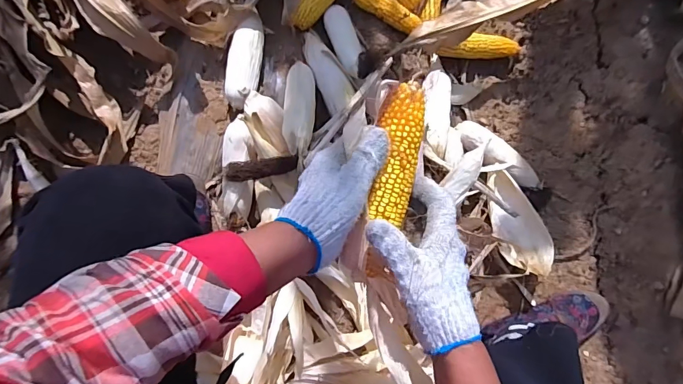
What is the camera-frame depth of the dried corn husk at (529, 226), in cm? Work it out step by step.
Opposite edges: (489, 172), (542, 276)
Physical size across the line of sight ≈ 22.2 cm
Size in the image = √((542 − 489)² + (276 − 172)²) = 117 px
Focal length ≈ 410 px
Distance = focal length × physical size ÷ size in the image = 410 × 22.2 ÷ 117 = 77.8 cm
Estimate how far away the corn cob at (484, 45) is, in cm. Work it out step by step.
Opposite edges: (437, 51), (519, 51)
Physical size across the line of sight ≈ 17.0 cm
Size in the image = 519 − 437 = 82 px
Distance = focal length × physical size ÷ size in the image = 410 × 17.0 ÷ 82 = 85.0 cm
